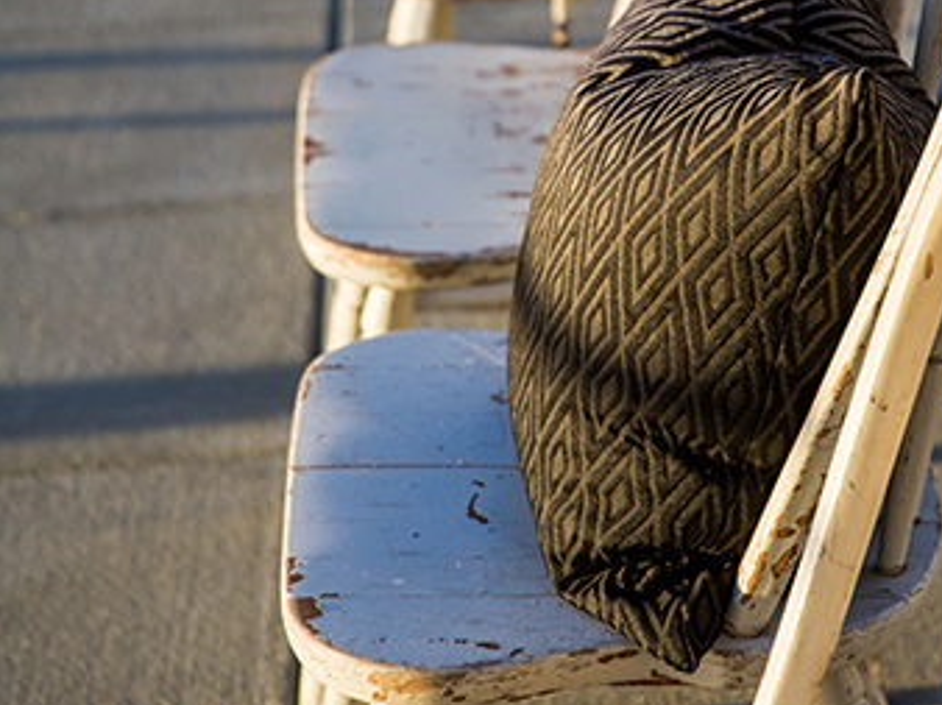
Straight-line distance, the aztec print cushion at (700, 254) to the spot at (695, 32): fifteen centimetres.
The depth of the spot at (703, 594) is one hundred forty-five centimetres.
The chair seat at (458, 541) and the spot at (402, 472) sit about six centimetres from each other.
From where the picture was taken, the spot at (402, 472) is about one hundred fifty-nine centimetres away.
The aztec print cushion at (700, 254) sits one hundred forty-one centimetres from the camera.
The Euclidean distance from the spot at (815, 37) to the spot at (703, 594) measures twenty-eight centimetres.
The chair seat at (458, 541) sits one hundred fifty-four centimetres from the camera.
